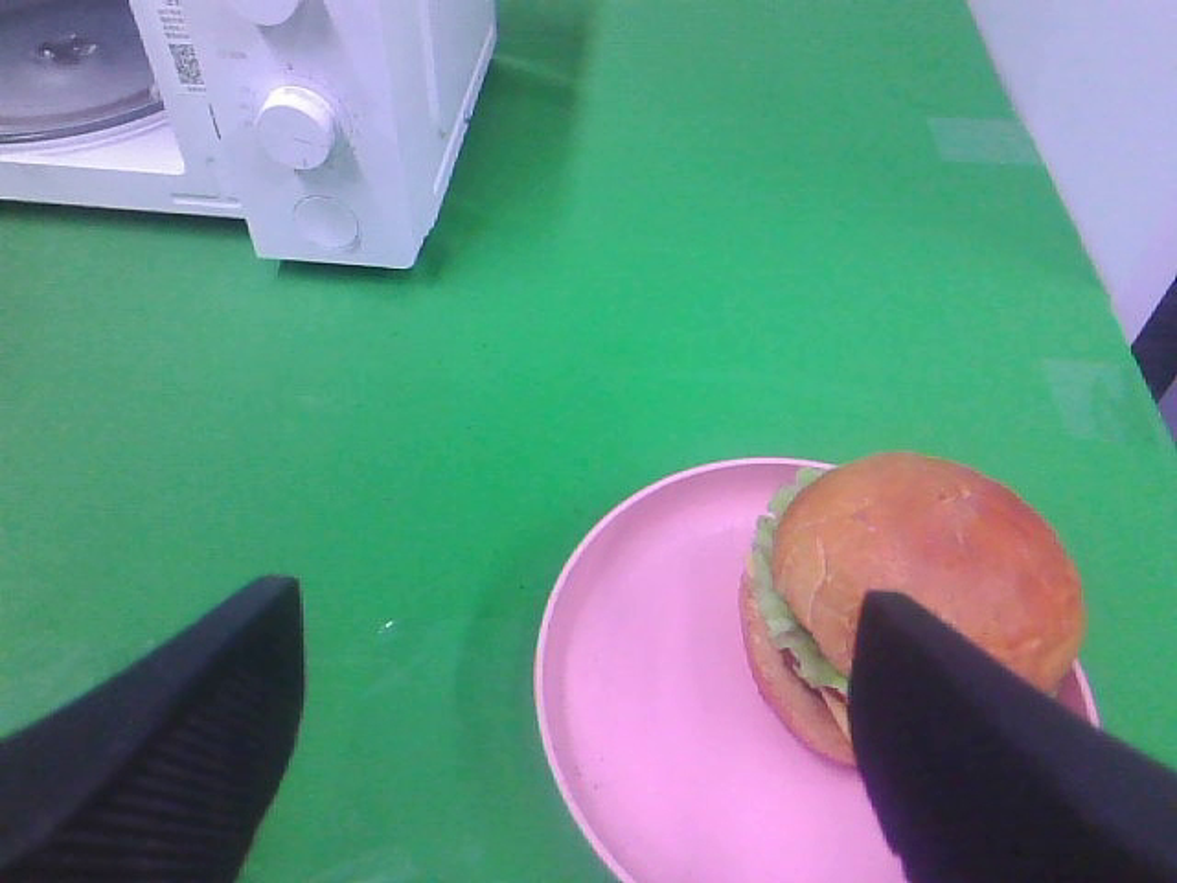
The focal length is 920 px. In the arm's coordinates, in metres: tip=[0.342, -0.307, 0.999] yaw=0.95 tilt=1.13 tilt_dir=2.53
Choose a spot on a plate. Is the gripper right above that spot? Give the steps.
Plate: at (626, 699)
Going straight down, the gripper lands: below the image
Gap right in the image ~ 0.014 m
Gap up in the image ~ 0.112 m
Image right, in the arm's axes = (cos(yaw), sin(yaw)) = (cos(0.95), sin(0.95)) = (0.582, 0.813)
Image up, in the arm's axes = (-sin(yaw), cos(yaw)) = (-0.813, 0.582)
Move = gap right * image right + gap up * image up = 0.014 * (0.582, 0.813) + 0.112 * (-0.813, 0.582) = (-0.083, 0.077) m
Target = tip + move = (0.342, -0.307) + (-0.083, 0.077) = (0.259, -0.230) m
Length of the move = sqrt((-0.083)**2 + 0.077**2) = 0.113 m
Lined up (within 0.02 m)? 0.113 >= 0.02, so no
